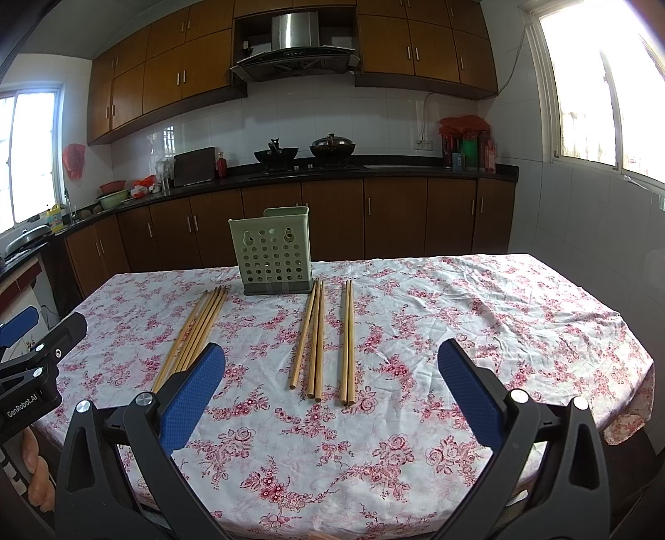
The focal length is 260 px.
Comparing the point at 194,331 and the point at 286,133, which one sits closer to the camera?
the point at 194,331

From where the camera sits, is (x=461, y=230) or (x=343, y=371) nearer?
(x=343, y=371)

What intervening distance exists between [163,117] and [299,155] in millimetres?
1343

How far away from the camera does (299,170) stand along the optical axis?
1.597 meters

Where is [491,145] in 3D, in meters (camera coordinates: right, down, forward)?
(1.171, -0.916, 1.454)

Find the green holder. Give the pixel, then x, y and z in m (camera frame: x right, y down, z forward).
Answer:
[272, 256], at (-0.100, -0.024, 0.430)

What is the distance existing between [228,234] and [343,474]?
164.0 cm

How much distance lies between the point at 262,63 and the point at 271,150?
2.178 feet

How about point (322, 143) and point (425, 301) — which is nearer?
point (425, 301)

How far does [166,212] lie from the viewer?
1.503 meters

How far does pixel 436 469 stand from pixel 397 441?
4.8 cm

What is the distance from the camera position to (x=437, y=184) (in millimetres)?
1496

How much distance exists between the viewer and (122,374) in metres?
0.251

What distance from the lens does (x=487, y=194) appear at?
1511 millimetres

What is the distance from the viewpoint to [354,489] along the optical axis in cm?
15.4

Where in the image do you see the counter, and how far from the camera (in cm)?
(478, 332), 32.2 cm

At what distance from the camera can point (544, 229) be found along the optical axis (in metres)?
1.253

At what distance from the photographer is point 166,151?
1.841m

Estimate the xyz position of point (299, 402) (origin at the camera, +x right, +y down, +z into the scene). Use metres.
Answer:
(-0.034, 0.141, 0.245)
